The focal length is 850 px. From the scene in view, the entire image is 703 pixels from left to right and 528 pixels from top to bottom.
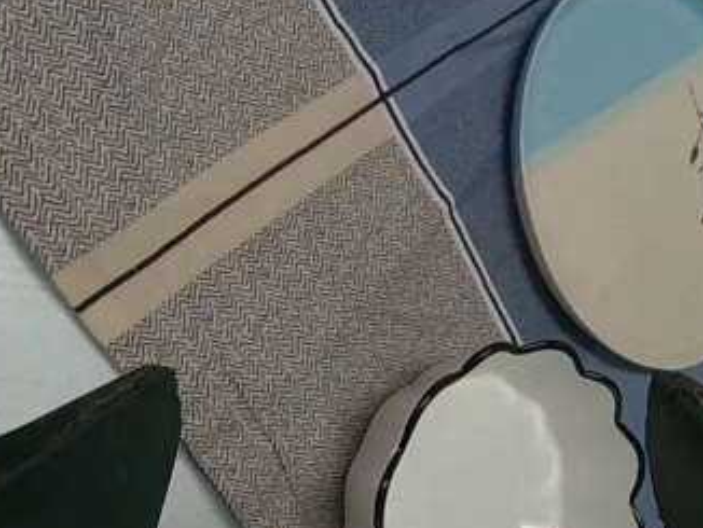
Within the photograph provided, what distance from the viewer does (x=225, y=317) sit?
307mm

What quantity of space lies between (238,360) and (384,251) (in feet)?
0.246

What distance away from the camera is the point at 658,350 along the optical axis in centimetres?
42.0

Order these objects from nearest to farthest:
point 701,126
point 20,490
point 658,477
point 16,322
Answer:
point 20,490
point 658,477
point 16,322
point 701,126

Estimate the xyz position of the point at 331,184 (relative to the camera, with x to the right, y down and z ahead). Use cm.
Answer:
(-0.7, -3.1, 33.2)

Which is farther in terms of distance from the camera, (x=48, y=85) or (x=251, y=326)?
(x=251, y=326)

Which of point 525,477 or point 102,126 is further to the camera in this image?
point 525,477

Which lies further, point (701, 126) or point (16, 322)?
point (701, 126)

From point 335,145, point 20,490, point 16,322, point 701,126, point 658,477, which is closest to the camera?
point 20,490

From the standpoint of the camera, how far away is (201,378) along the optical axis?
30.0cm

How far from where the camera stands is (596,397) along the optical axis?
352 millimetres

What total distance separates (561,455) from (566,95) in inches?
6.63

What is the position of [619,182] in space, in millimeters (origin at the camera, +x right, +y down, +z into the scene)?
(134, -41, 414)

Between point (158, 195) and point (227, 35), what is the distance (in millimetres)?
66

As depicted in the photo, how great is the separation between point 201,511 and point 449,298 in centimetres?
13.3

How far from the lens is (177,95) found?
0.998 ft

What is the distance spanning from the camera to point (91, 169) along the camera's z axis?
286 mm

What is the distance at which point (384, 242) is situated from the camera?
13.44 inches

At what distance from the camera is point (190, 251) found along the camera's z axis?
0.989 ft

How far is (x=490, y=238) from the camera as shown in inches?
14.71

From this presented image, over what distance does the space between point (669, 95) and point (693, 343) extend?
0.435 ft

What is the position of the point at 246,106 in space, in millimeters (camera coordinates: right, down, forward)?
(-38, -57, 318)
